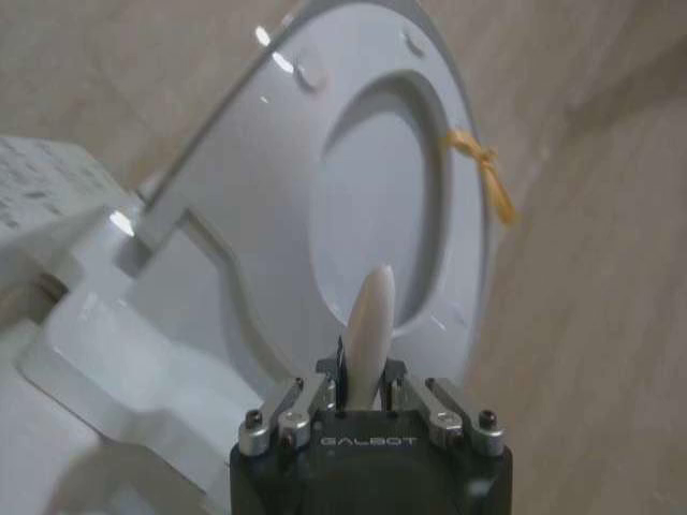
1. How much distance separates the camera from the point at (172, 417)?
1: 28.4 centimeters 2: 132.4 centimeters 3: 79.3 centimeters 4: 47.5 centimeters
1: 28.4 centimeters
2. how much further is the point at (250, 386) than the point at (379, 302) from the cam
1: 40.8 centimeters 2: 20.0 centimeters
2: 20.0 centimeters
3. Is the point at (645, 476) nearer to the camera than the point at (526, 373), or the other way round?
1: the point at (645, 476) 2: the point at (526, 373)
1: the point at (645, 476)
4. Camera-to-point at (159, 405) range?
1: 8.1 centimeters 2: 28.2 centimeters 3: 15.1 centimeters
2: 28.2 centimeters
